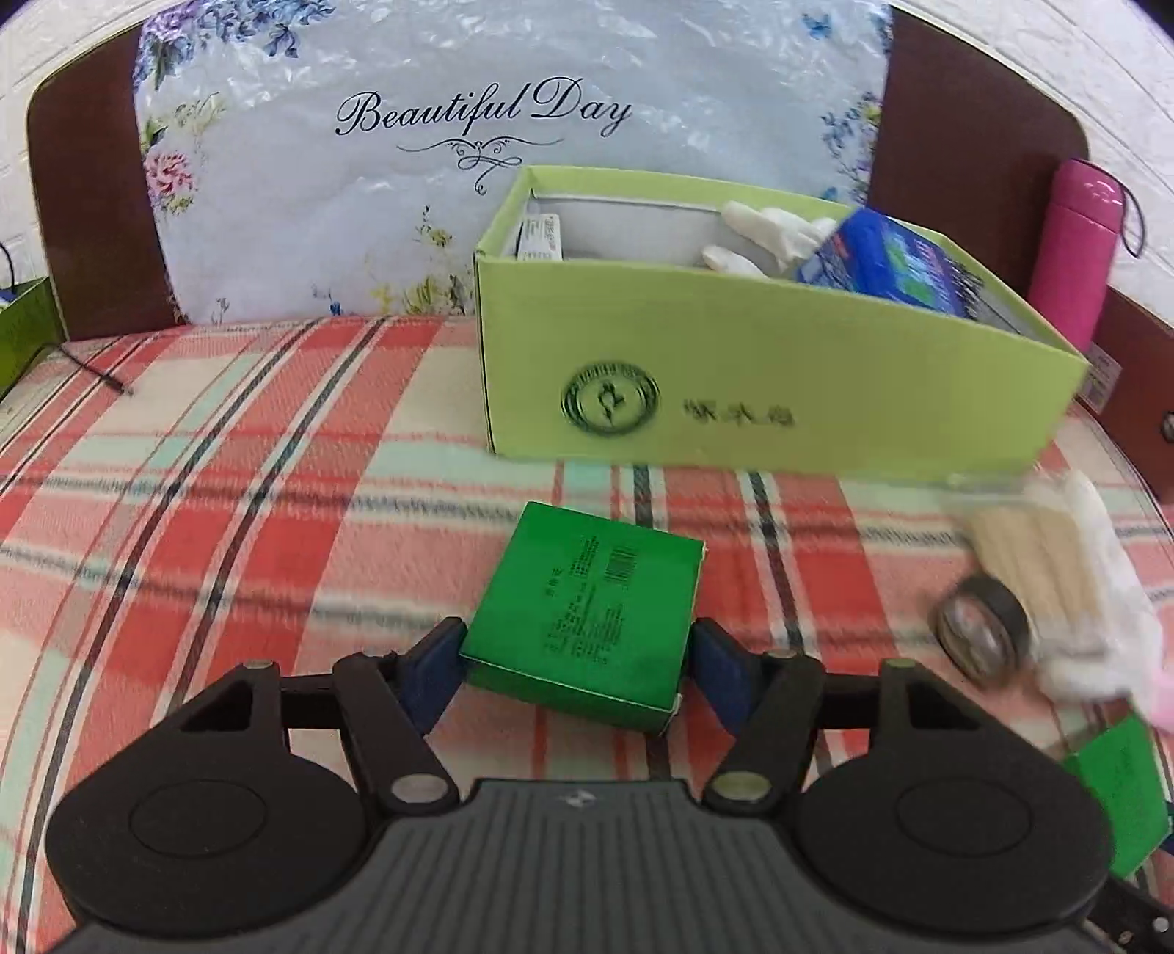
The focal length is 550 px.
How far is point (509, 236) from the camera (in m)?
0.200
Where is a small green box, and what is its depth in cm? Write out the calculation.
Location: (585, 614)
Endpoints: (486, 590), (686, 640)
Apparent size = sqrt((686 - 486)^2 + (640 - 590)^2) = 206 px
True size ≈ 5.5 cm
Depth = focal length * true size / apparent size = 550 * 5.5 / 206 = 14.7 cm
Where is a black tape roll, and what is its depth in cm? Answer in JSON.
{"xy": [980, 624], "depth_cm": 15.2}
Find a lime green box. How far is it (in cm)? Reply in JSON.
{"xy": [621, 352], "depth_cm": 18.4}
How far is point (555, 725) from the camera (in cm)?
14.4
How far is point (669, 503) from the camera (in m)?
0.210
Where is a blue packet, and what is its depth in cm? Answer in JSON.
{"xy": [874, 256], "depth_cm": 17.2}
